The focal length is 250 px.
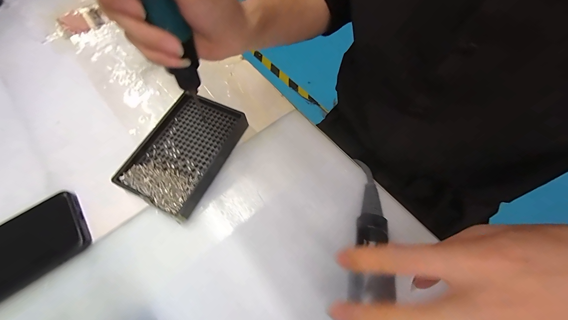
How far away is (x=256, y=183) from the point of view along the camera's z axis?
0.919ft

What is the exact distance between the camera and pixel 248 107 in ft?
1.095

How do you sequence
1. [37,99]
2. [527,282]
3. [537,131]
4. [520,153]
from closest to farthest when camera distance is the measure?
[527,282] < [537,131] < [520,153] < [37,99]

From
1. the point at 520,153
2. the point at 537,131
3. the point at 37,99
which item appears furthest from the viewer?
the point at 37,99

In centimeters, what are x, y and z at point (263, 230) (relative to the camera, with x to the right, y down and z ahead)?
(-2.2, 7.6, 26.3)

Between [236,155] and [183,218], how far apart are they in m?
0.091

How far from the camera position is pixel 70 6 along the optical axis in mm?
447

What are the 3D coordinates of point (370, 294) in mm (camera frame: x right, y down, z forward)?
(68, 106, 195)

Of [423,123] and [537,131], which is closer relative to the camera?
[537,131]

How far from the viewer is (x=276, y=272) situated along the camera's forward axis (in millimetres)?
242

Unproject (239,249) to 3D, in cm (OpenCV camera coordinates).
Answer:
(-4.6, 9.2, 25.5)

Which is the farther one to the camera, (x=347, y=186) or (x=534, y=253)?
(x=347, y=186)

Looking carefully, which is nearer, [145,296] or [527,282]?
[527,282]

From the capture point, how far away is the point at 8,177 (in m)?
0.298

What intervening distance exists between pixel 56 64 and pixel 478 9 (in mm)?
527

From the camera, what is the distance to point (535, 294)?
12.9 centimetres

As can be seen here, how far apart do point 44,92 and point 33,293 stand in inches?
10.61

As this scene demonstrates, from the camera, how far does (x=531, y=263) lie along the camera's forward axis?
135mm

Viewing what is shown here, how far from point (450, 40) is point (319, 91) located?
0.257 meters

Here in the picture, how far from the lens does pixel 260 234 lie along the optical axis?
0.860ft

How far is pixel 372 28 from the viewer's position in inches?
11.13

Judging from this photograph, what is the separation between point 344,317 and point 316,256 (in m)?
0.093

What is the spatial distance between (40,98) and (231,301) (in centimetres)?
38.4
